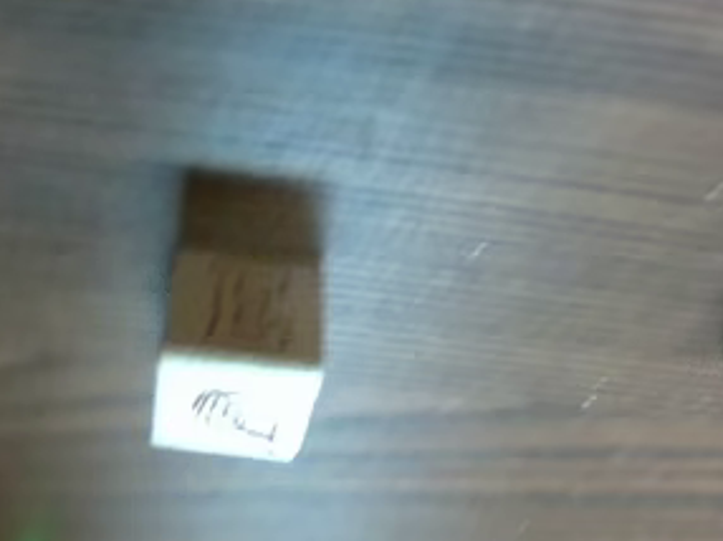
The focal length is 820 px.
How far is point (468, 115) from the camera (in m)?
0.14
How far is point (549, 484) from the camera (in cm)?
22.8
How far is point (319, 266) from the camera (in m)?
0.17
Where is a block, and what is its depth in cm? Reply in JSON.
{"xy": [238, 365], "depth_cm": 15.0}
